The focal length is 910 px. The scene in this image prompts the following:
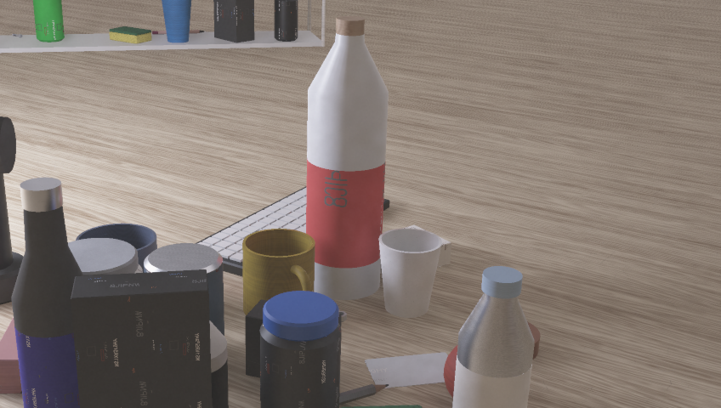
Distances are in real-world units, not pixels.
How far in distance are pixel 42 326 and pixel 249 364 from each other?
0.228 meters

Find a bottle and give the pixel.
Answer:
(347,166)

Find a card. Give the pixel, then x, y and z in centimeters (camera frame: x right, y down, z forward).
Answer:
(408, 370), at (4.7, 16.4, 89.4)

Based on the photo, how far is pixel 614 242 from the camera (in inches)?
47.86

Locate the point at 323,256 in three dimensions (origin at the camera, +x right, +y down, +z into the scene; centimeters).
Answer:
(-4.1, 5.9, 101.8)

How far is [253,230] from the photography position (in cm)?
116.8

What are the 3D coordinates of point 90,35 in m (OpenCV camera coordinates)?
(-0.704, -0.440, 2.368)

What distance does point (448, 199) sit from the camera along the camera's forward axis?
1.349 meters

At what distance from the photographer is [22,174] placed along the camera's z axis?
1.386m

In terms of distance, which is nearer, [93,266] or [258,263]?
[93,266]

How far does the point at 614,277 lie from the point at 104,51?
5.057ft

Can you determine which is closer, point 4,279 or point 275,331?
point 275,331

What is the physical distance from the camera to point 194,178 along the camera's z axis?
139.8 centimetres

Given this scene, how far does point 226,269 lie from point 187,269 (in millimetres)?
247

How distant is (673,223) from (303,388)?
2.566 ft

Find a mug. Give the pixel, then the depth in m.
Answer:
(276, 269), 0.947 m

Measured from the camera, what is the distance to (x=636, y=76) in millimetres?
2184

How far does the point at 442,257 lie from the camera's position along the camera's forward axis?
1.121 metres

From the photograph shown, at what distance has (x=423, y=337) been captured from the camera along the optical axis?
3.144 feet
